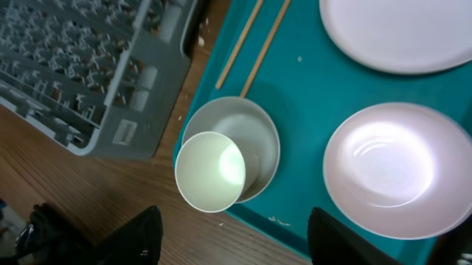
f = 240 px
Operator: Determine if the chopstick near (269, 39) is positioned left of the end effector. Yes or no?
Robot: No.
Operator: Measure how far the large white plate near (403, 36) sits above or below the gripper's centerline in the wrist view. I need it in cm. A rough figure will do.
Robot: up 6
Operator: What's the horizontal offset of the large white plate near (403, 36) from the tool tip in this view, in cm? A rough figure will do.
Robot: right 18
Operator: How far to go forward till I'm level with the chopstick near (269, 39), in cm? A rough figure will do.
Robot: 26
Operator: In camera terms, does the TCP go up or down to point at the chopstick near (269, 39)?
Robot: up
